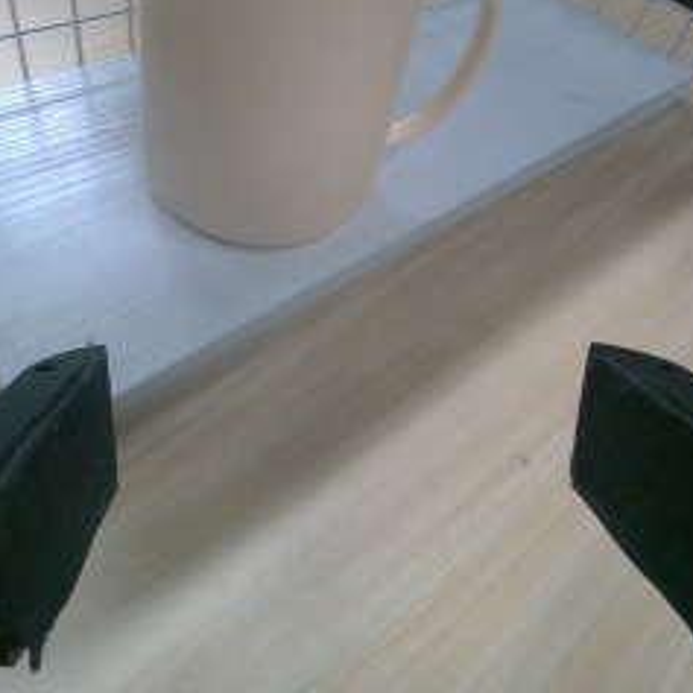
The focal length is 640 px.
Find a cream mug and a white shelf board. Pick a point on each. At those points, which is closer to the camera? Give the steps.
Cream mug: at (273, 65), depth ≈ 16.3 cm
White shelf board: at (86, 270), depth ≈ 20.3 cm
Depths: 16.3 < 20.3
Closer: cream mug
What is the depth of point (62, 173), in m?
0.230
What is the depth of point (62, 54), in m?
0.299
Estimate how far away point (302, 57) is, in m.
0.162
